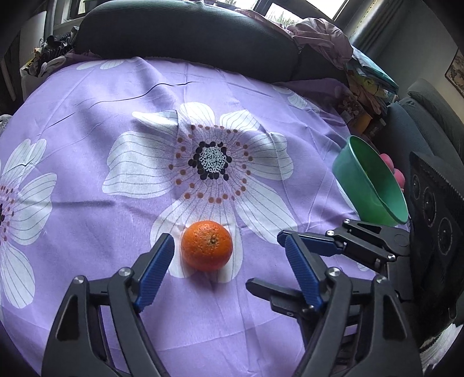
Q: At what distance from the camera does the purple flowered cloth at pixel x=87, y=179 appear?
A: 12.6 cm
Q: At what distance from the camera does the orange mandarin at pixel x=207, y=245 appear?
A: 12.5 cm
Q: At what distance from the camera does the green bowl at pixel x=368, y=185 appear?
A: 20.3 cm
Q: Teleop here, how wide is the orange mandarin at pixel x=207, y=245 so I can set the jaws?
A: 4.1 cm
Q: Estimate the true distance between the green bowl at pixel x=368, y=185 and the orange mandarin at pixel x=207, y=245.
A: 23.3 cm
